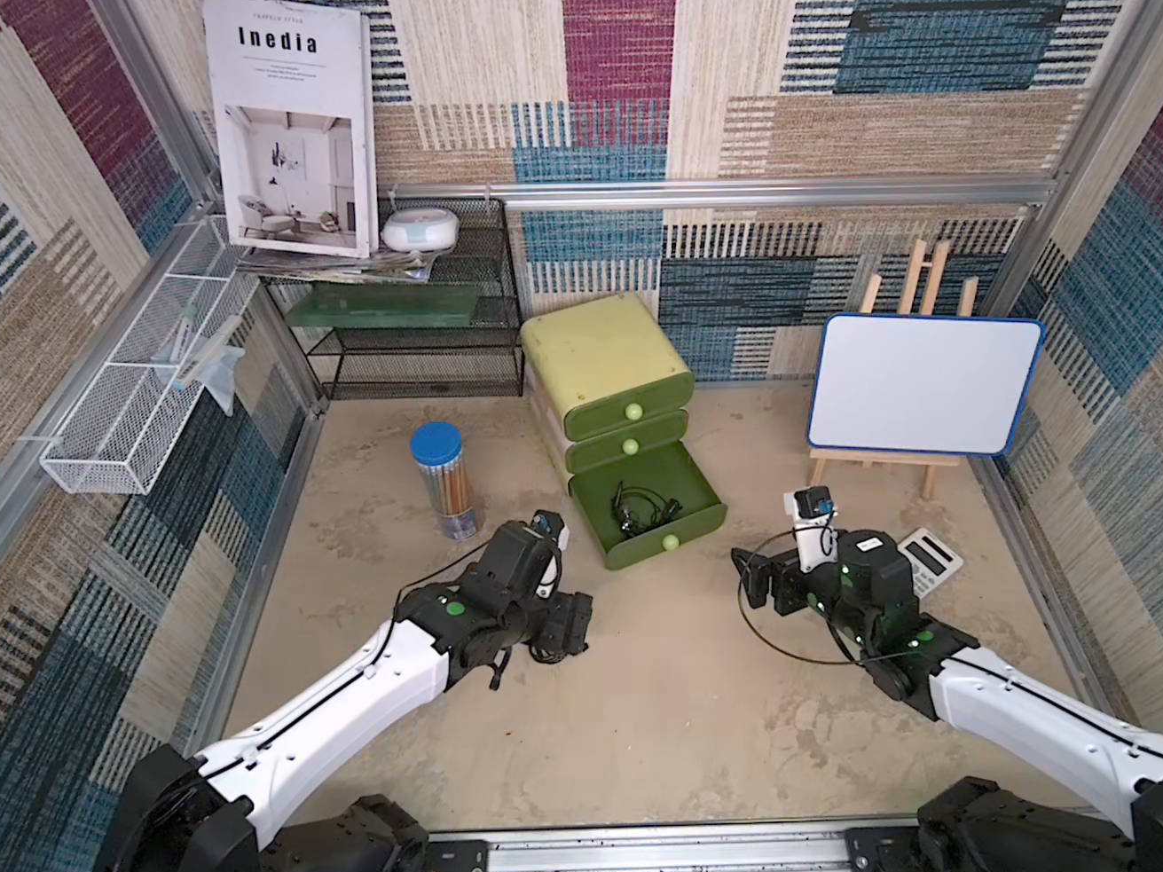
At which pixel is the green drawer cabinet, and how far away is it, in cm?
(612, 393), 91.9 cm
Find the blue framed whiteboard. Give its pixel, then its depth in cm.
(882, 381), 98.0 cm
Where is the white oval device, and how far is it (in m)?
(415, 228), 0.888 m
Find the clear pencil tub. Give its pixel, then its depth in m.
(436, 446), 0.889 m
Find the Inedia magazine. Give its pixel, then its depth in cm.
(291, 192), 82.3 cm
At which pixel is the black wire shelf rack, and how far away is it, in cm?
(453, 333), 117.5 cm
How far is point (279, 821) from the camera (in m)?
0.44
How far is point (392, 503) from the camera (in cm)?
107.9
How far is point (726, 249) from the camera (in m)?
1.06
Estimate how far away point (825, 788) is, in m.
0.81
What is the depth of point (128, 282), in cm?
80.3
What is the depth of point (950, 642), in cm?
62.4
